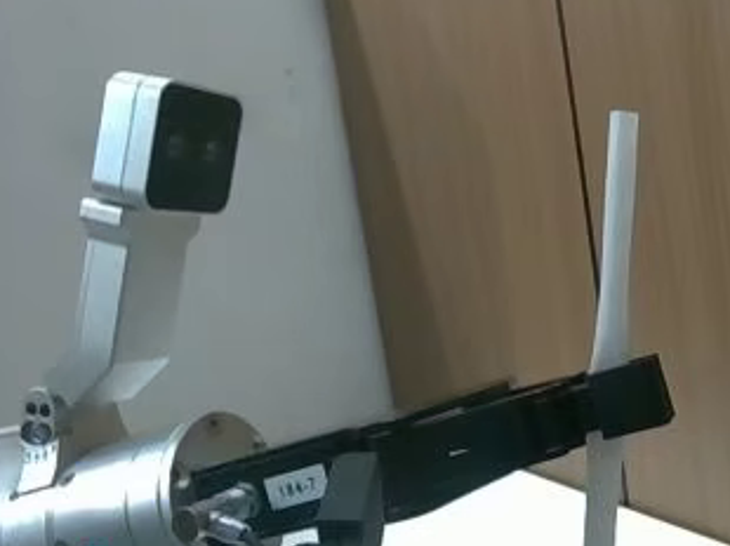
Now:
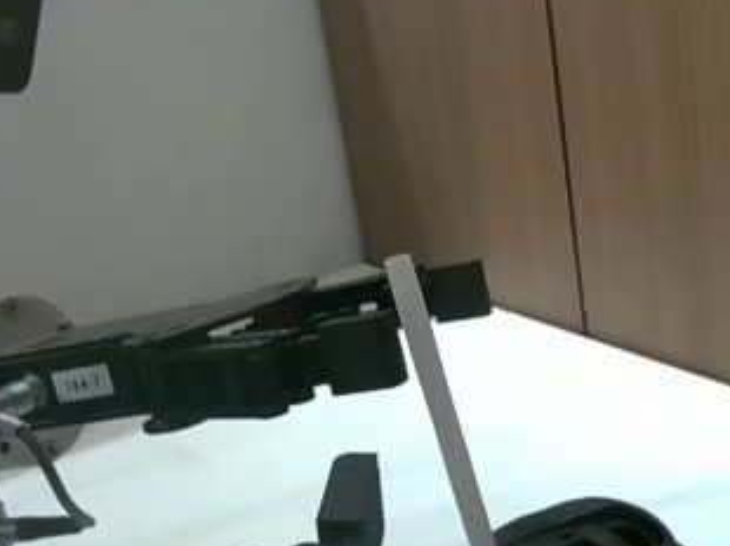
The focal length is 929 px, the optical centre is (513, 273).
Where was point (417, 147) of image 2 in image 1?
[451, 308]
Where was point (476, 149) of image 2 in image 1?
[511, 312]
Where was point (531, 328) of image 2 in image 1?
[574, 497]
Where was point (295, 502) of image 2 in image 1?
out of view
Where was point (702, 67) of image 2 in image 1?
out of view
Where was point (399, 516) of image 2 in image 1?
out of view
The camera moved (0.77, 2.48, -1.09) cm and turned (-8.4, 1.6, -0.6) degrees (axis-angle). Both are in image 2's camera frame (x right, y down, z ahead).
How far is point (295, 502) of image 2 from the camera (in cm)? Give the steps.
In image 1: out of view, so can't triangulate
Depth: about 57.8 cm
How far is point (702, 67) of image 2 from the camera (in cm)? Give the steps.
In image 1: out of view, so can't triangulate
Depth: about 58.1 cm
